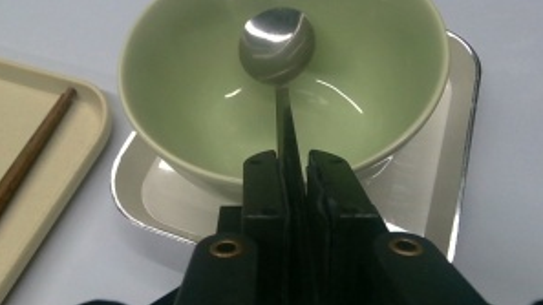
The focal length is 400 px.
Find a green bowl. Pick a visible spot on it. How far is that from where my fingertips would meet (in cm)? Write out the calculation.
Where the fingertips would meet: at (290, 181), depth ≈ 11.2 cm
Green bowl: at (366, 92), depth ≈ 19.1 cm
Ahead = object depth − fingertip depth = 19.1 − 11.2 = 7.9 cm
Right of the fingertips ≈ 4.3 cm
Down from the fingertips ≈ -3.8 cm
Straight-line distance = √(ahead² + right² + down²) = √(7.9² + 4.3² + (-3.8)²) = 9.8 cm
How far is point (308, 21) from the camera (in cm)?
18.9
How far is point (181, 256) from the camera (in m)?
0.180
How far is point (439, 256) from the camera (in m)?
0.067
